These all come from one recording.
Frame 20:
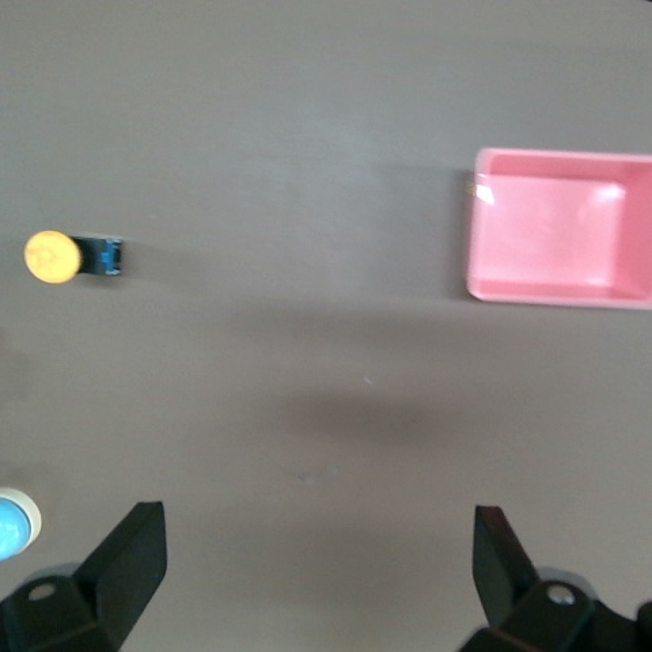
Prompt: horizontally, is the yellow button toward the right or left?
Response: left

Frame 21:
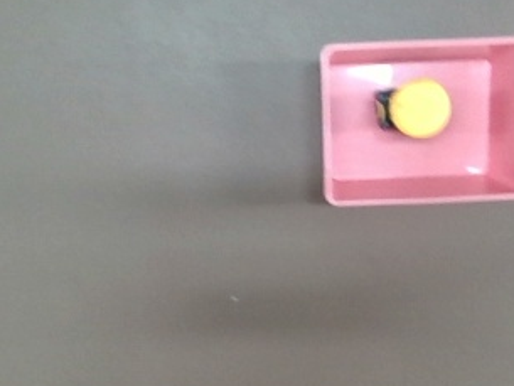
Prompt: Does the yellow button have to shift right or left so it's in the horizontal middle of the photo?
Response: left

